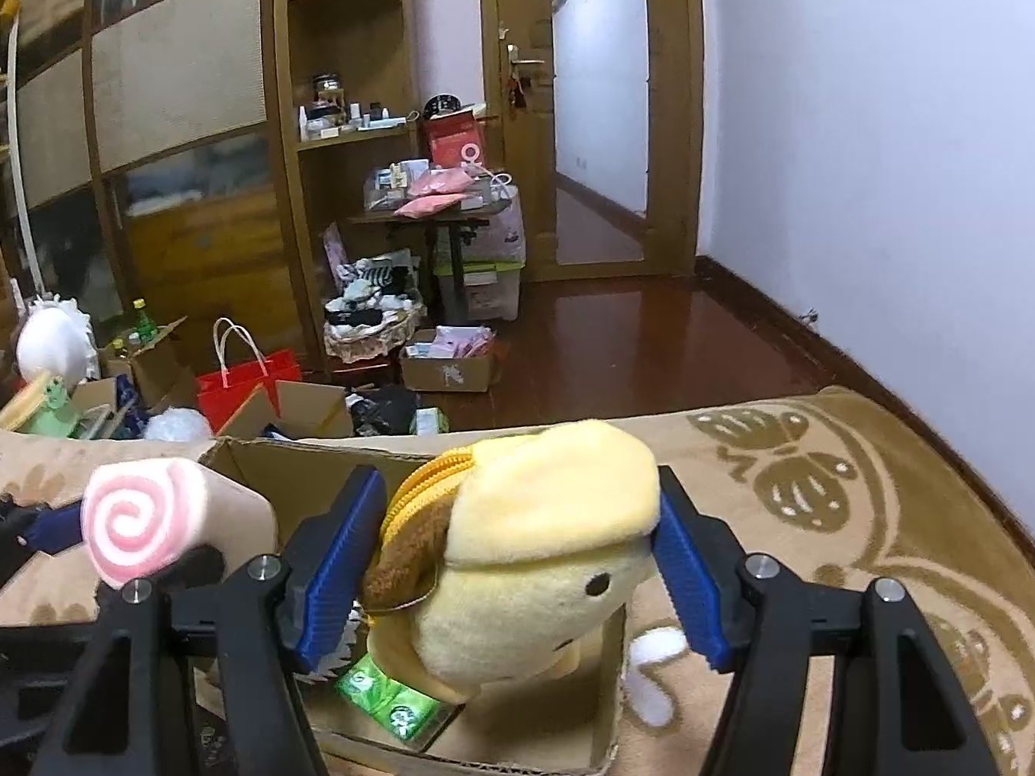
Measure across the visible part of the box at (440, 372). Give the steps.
Actual size ≈ 24.3 cm
Endpoints: (402, 372), (493, 372)
Apparent size = 493 - 402 = 91 px
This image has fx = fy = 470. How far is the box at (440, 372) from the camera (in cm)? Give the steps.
Depth = focal length · actual size / apparent size = 470 · 24.3 / 91 = 125.5 cm
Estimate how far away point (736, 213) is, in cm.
171.1
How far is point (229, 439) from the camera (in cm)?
25.5
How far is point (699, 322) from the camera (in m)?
1.676
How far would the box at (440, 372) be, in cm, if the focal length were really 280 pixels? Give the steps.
Depth = focal length · actual size / apparent size = 280 · 24.3 / 91 = 74.8 cm
